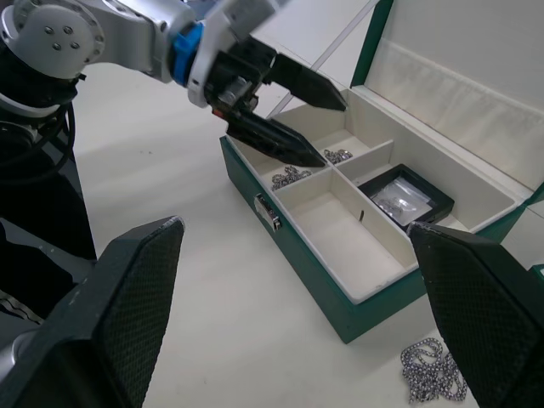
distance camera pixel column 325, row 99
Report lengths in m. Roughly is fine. roughly 0.28 m
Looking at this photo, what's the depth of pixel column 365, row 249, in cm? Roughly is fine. roughly 31 cm
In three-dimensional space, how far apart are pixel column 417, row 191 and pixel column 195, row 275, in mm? roughly 232 mm
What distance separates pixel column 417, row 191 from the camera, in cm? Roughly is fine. roughly 33 cm
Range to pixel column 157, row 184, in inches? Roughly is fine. roughly 15 in
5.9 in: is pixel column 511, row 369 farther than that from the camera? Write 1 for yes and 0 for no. 0
